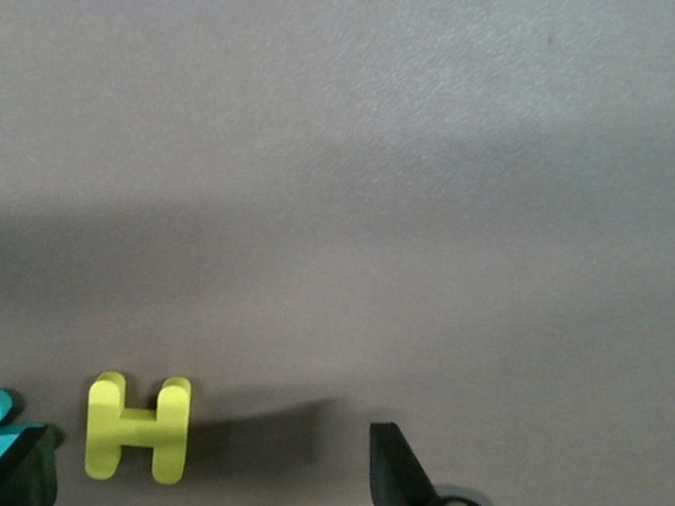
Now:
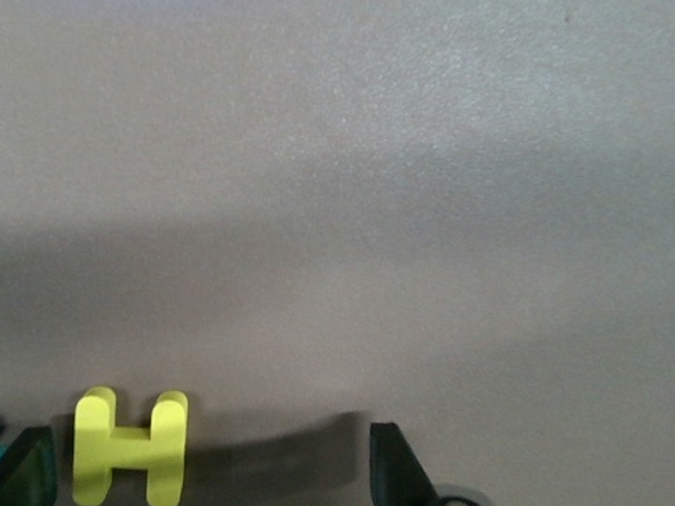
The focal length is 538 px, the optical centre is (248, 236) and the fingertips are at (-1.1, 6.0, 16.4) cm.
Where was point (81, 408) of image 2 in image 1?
[93, 391]
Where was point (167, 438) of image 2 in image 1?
[171, 420]
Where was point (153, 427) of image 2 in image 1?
[158, 410]
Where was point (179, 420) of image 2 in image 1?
[182, 404]
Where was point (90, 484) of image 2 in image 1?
[101, 459]
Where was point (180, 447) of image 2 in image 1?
[184, 427]
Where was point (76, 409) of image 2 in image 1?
[90, 392]
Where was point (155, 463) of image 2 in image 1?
[160, 442]
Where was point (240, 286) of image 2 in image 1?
[243, 270]
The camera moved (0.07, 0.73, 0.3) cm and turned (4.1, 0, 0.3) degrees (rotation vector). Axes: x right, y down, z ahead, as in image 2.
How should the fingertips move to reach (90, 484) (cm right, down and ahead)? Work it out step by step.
Match in image 1: (101, 459)
Lens distortion: small
Without the rotation = (101, 459) rotated by (-4.1, 0, -0.3) degrees = (97, 506)
Parallax in y = 506 - 484 = 22 px
Pixels from centre = 506 - 236 = 270 px
Depth = (focal length * move down - pixels from centre * move ahead) / parallax = (538 * 0.73 - 270 * 0.3) / 22 = (392.74 - 81) / 22 = 311.74 / 22 = 14.2 cm
Right of the camera = (x - centre x) * depth / focal length = (90 - 248) * 14.2 / 538 = -4.2 cm
Down from the camera = (y - centre y) * depth / focal length = (484 - 236) * 14.2 / 538 = 6.5 cm
Offset = (right, down, depth) - fingertips = (-4.2, 6.5, 14.2) - (-1.1, 6.0, 16.4) = (-3.1, 0.5, -2.2) cm
Would the fingertips close on that exact spot? maybe
